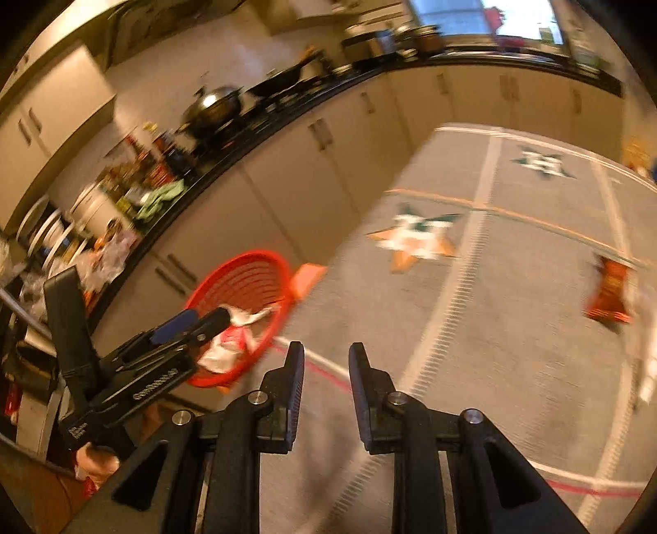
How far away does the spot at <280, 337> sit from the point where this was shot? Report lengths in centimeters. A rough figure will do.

25 centimeters

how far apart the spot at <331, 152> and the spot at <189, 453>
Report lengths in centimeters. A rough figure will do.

113 centimeters

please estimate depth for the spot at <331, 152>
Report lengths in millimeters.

998 millimeters

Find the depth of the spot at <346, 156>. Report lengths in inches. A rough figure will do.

42 inches

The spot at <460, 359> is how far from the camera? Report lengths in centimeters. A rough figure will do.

17 centimeters

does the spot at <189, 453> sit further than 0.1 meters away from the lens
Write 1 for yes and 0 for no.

0

